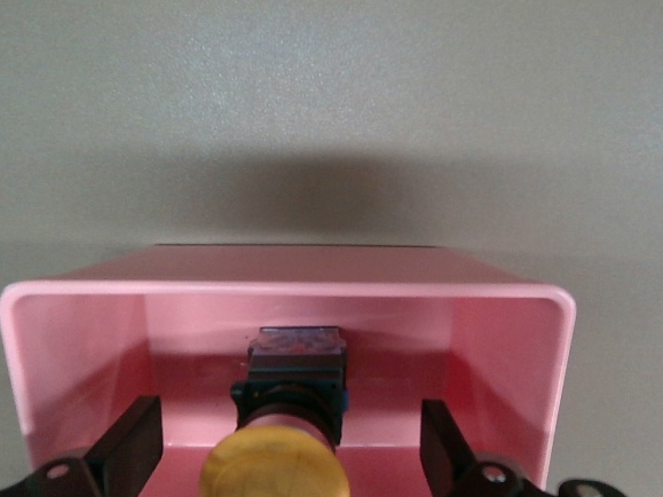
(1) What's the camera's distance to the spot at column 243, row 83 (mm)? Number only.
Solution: 160
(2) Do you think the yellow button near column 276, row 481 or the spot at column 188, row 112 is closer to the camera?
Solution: yellow button near column 276, row 481
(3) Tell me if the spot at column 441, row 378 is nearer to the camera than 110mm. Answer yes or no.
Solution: no
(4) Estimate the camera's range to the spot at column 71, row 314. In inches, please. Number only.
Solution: 5.1
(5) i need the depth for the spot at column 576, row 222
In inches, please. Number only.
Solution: 7.0
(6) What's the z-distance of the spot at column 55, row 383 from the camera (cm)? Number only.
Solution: 12.2
